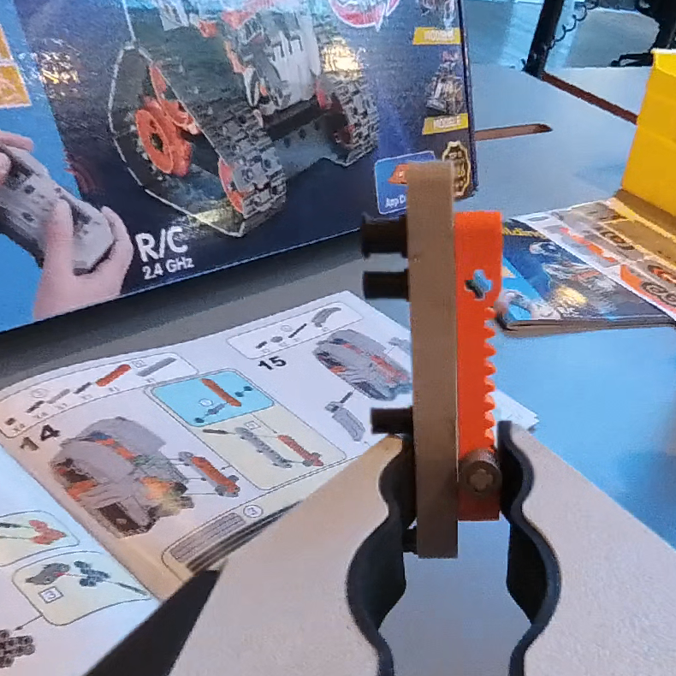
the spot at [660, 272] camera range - 46.8 cm
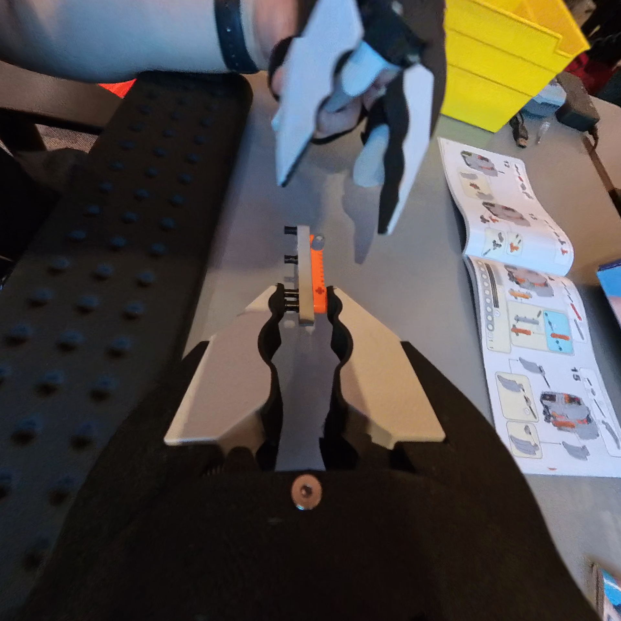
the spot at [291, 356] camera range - 18.4 cm
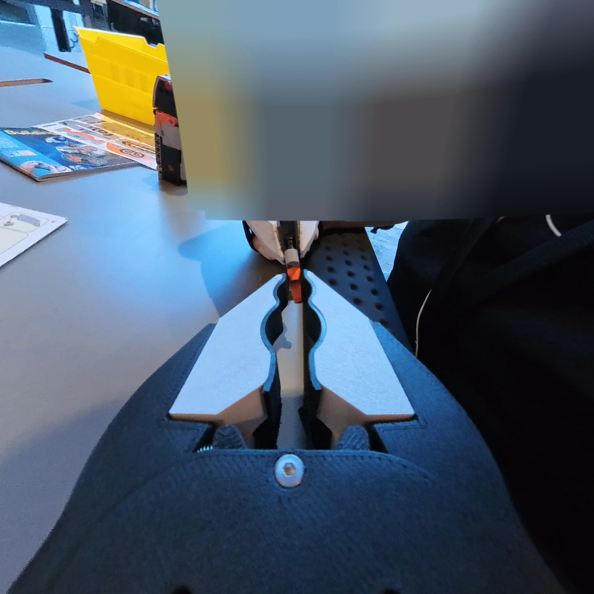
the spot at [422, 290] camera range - 24.6 cm
